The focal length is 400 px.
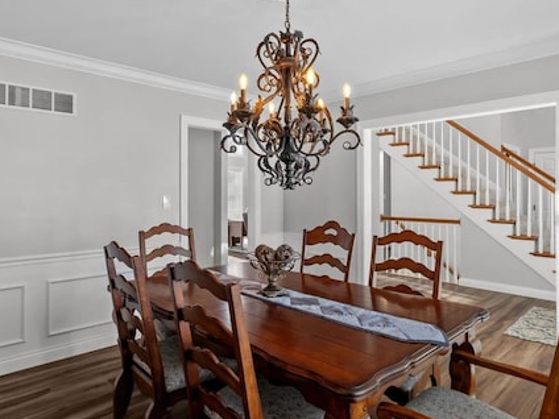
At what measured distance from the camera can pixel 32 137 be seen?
3.08m

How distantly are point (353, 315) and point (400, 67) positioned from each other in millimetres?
2557

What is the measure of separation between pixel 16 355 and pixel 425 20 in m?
3.84

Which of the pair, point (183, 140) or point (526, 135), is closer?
point (183, 140)

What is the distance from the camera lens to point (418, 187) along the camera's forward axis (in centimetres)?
701

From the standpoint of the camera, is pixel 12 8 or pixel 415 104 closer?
pixel 12 8

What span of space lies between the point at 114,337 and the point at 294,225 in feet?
7.84

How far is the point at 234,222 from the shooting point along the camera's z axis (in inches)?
363

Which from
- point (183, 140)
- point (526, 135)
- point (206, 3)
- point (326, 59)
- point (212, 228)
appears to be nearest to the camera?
point (206, 3)

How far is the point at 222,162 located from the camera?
210 inches

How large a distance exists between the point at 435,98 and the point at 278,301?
260 centimetres

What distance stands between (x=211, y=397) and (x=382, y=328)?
74 centimetres

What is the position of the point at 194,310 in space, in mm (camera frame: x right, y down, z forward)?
(-308, 361, 1443)

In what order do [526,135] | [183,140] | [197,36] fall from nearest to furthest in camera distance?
[197,36], [183,140], [526,135]

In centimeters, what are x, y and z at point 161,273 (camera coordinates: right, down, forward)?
(-83, 44, 278)

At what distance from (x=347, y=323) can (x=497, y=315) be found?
358 centimetres

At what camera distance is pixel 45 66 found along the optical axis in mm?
3125

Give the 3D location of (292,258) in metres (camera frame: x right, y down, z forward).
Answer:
(0.06, 0.26, 2.14)

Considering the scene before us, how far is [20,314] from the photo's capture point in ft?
10.1

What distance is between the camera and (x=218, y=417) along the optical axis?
1.59 m

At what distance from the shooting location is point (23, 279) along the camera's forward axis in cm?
307

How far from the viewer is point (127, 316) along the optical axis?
1955 mm

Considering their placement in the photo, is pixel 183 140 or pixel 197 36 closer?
pixel 197 36
